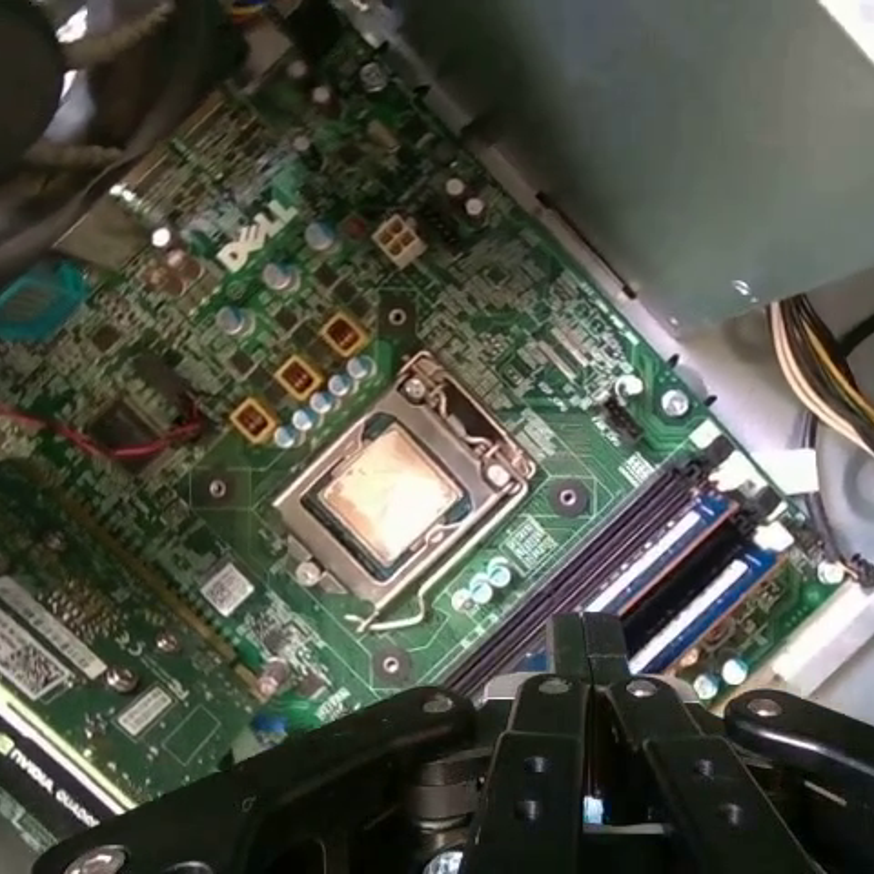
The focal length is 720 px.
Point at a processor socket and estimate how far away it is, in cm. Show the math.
Location: (388, 508)
Opposite edges: (327, 569), (485, 411)
Apparent span = √((485 − 327)² + (569 − 411)²) = 223 px
Real span ≈ 6.7 cm
Depth = focal length × real span / apparent span = 720 × 6.7 / 223 = 21.6 cm
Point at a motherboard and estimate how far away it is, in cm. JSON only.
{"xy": [345, 432], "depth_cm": 21.3}
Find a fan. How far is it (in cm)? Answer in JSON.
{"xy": [60, 90], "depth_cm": 13.2}
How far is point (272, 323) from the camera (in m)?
0.214
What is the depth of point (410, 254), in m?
0.207
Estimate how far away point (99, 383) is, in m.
0.214
